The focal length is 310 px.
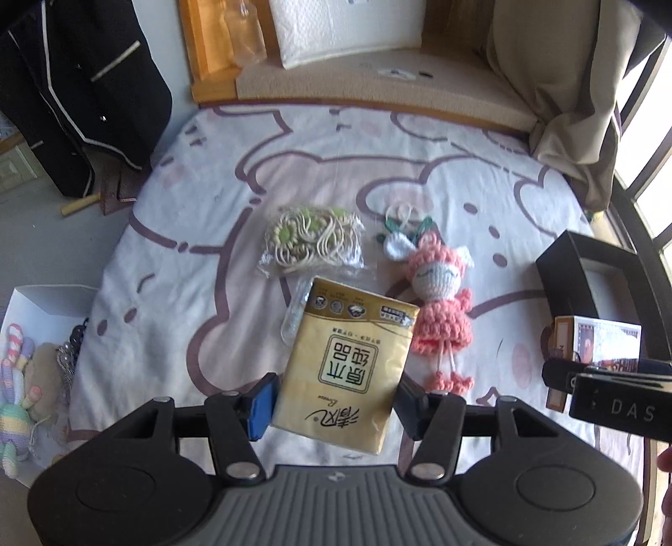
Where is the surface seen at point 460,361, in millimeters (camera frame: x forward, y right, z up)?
(262, 111, -56)

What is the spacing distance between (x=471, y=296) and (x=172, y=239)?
31.7 centimetres

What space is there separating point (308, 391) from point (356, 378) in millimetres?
20

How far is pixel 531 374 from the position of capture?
0.848 feet

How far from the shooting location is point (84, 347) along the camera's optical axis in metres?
0.25

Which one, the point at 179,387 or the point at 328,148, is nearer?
the point at 179,387

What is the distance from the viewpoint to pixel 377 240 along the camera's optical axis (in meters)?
0.31

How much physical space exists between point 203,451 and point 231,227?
223 mm

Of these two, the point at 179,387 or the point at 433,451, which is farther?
the point at 179,387

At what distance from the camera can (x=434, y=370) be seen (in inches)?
10.04

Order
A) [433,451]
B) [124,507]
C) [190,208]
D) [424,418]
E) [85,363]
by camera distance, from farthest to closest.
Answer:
1. [190,208]
2. [85,363]
3. [424,418]
4. [433,451]
5. [124,507]

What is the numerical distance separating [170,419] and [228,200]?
30.4 centimetres

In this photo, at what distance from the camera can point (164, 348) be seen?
0.847 feet

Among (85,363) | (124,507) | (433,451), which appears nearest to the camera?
(124,507)

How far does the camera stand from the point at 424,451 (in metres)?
0.07

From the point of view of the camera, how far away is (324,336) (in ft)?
0.41

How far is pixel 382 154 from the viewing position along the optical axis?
37.9 centimetres

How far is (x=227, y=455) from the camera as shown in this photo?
64 mm

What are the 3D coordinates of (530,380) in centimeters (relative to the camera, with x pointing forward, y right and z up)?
(25.6, 18.8, -7.9)

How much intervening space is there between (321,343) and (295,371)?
0.051 feet

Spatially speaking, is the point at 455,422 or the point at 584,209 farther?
the point at 584,209

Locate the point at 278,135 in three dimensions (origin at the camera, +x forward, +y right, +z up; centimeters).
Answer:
(39.3, -8.0, 22.7)

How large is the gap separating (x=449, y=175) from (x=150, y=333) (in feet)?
1.28
